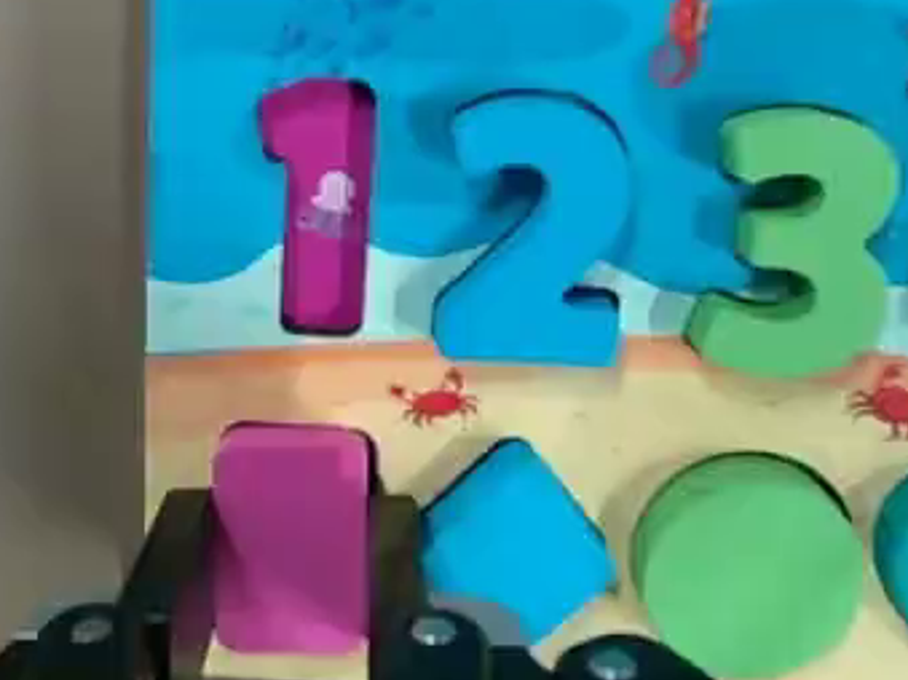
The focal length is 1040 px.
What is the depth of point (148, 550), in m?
0.129
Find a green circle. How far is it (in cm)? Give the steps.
Position in the image: (743, 555)
Edge pixels: (698, 467), (797, 665)
Span in pixels = sqrt((797 - 698)^2 + (665 - 467)^2) = 221 px
Physical span ≈ 3.8 cm
Depth = focal length * physical span / span in pixels = 1040 * 3.8 / 221 = 17.9 cm
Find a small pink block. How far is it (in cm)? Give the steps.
Position in the image: (290, 483)
Edge pixels: (288, 651), (293, 426)
Span in pixels = sqrt((293 - 288)^2 + (651 - 426)^2) = 225 px
Physical span ≈ 3.4 cm
Depth = focal length * physical span / span in pixels = 1040 * 3.4 / 225 = 15.7 cm
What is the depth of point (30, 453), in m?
0.176
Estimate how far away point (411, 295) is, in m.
0.165
